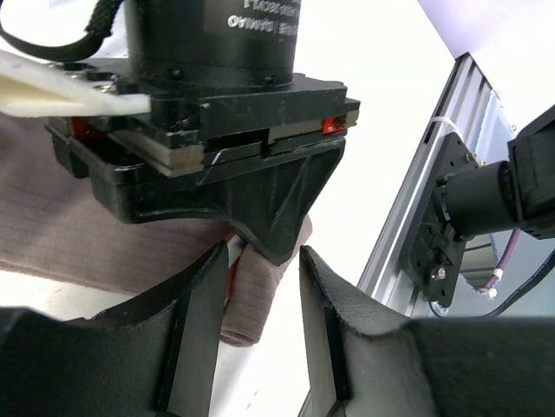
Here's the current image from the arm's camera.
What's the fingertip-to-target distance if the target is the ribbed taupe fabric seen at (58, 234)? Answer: 0.096 meters
